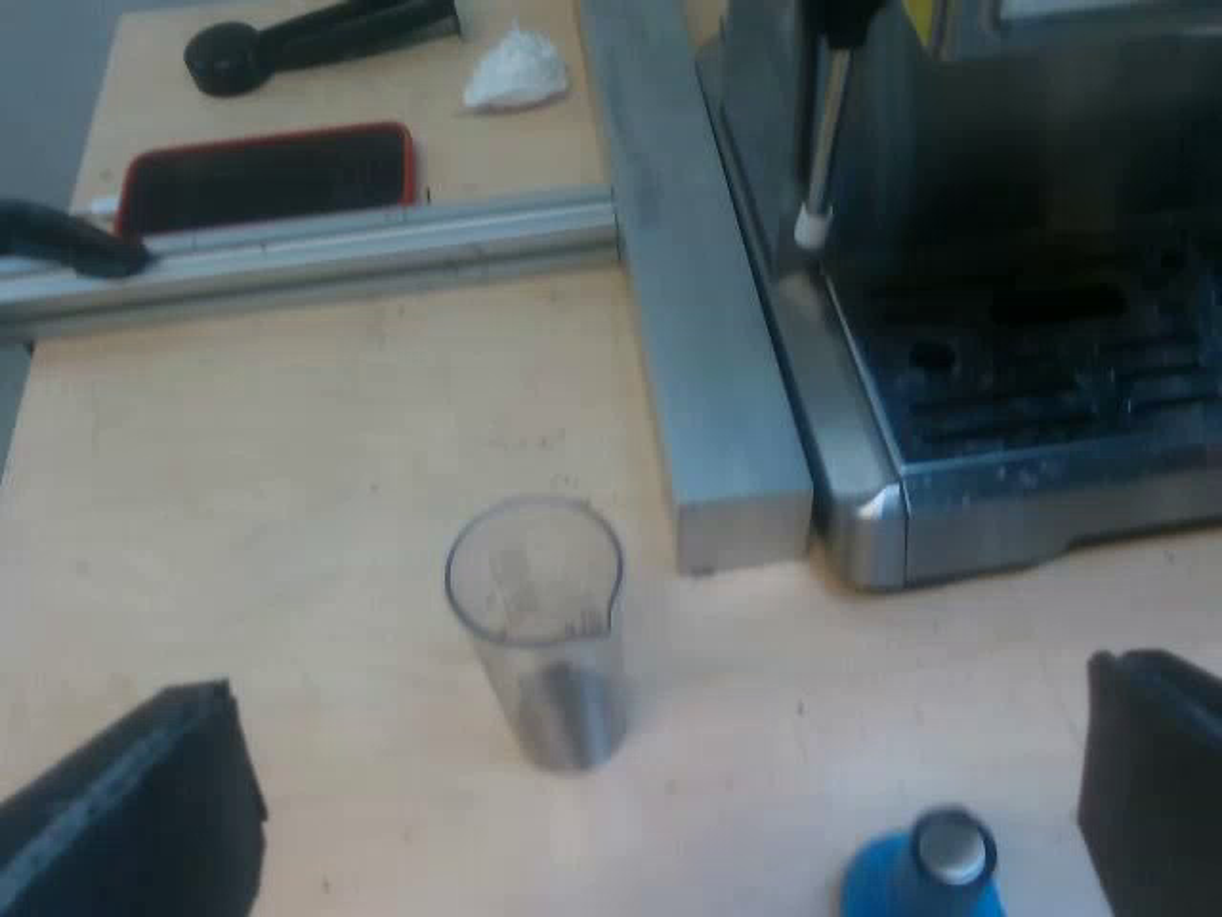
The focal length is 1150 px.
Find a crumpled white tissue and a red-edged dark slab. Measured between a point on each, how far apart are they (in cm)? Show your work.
Crumpled white tissue: at (516, 71), depth ≈ 62.8 cm
Red-edged dark slab: at (270, 178), depth ≈ 59.1 cm
Offset in the image plane ≈ 13.9 cm
Depth offset = 62.8 − 59.1 = 3.7 cm
Straight-line distance = √(offset in the image plane² + depth offset²) = √(13.9² + 3.7²) = 14.4 cm
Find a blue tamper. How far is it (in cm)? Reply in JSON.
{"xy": [927, 870], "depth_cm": 32.3}
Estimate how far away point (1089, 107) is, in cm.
44.8
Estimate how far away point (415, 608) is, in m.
0.459
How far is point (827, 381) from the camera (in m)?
0.451
